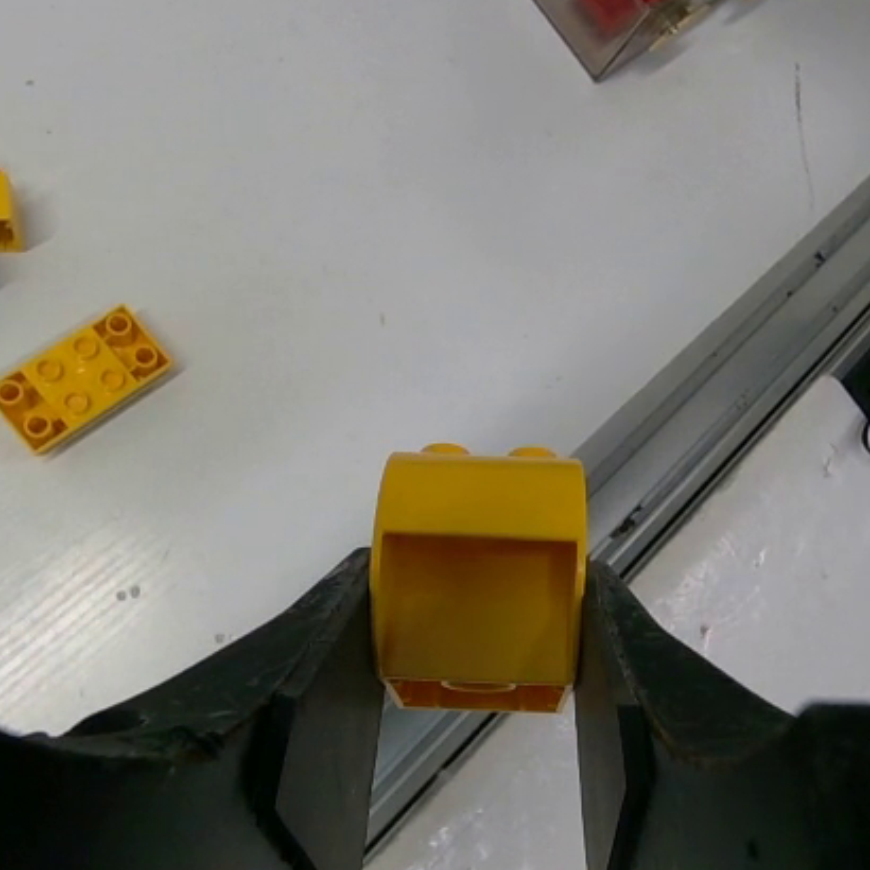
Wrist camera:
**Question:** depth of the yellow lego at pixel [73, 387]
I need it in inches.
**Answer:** Roughly 12.8 in.

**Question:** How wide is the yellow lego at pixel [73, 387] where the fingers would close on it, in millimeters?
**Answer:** Roughly 33 mm.

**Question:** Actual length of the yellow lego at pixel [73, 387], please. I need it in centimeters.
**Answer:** Roughly 6.3 cm.

